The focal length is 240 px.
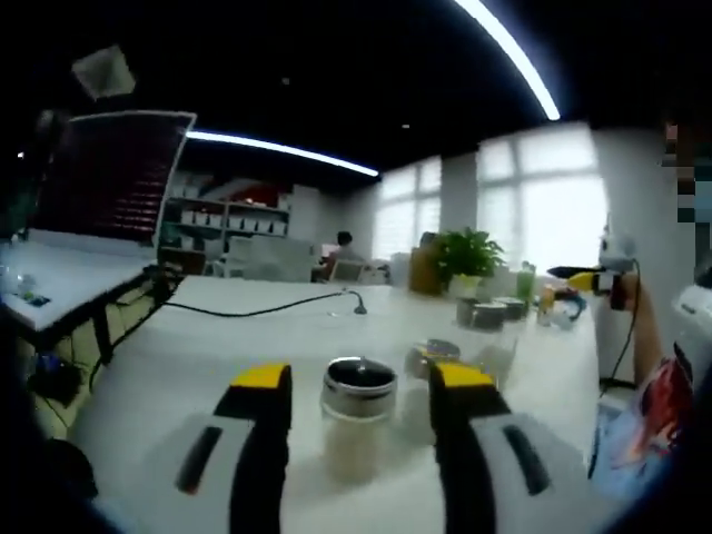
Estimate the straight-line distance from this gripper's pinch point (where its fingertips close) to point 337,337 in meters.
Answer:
0.32

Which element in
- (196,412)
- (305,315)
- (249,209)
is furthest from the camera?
(249,209)

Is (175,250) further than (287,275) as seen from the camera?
Yes

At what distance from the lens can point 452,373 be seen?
0.333 ft

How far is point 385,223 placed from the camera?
448.8 cm

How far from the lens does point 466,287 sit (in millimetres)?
969

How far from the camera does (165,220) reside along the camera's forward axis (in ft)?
8.47

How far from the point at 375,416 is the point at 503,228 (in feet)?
9.57

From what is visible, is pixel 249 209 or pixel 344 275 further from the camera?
pixel 249 209

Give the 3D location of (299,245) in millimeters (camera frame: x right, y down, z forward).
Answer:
(-450, -133, 1627)

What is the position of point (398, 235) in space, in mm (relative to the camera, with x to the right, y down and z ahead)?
(657, -514, 4129)

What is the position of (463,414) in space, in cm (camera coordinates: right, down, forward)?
(3.8, 5.7, 6.8)

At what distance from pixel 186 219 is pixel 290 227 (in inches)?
98.17

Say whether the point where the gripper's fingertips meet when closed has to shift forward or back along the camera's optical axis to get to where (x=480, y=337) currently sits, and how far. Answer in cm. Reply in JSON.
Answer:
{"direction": "forward", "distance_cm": 7.5}

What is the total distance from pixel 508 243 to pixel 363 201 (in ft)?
11.70

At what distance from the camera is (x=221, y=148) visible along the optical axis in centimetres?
374.5

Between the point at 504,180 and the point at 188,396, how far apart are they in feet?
10.53

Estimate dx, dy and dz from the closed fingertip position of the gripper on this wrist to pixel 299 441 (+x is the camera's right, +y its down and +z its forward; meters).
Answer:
(-0.049, 0.096, 0.021)

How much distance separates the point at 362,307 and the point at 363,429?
1.763ft

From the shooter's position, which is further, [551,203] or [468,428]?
[551,203]

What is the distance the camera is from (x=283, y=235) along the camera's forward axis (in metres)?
5.07

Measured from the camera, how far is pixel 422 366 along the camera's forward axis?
0.17m

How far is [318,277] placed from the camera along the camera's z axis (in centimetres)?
330.3

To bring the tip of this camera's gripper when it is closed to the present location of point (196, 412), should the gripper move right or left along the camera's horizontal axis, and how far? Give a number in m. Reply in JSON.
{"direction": "left", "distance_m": 0.150}

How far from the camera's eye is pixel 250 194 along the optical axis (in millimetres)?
4685

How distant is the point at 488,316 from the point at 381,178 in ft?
16.02

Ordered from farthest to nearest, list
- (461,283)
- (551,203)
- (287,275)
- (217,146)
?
(217,146), (551,203), (287,275), (461,283)
